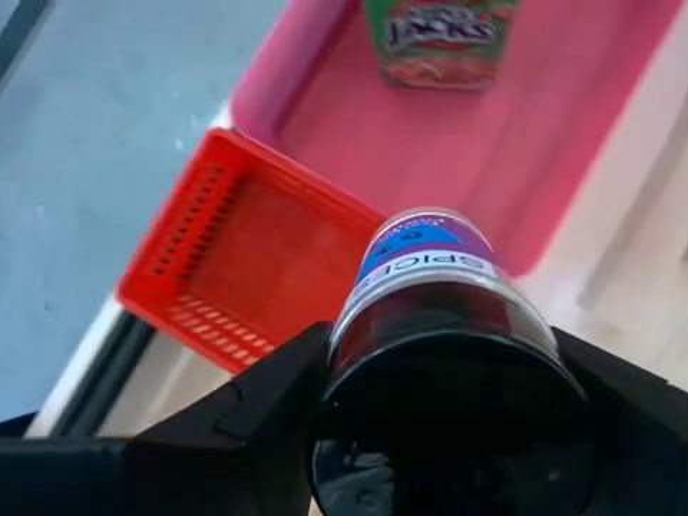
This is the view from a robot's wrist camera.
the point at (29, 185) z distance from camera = 133.0 cm
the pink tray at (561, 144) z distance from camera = 29.2 cm
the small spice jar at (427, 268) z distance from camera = 9.1 cm
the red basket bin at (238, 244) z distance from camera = 31.9 cm
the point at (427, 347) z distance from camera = 6.5 cm
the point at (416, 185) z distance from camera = 30.5 cm
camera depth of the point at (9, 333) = 130.4 cm
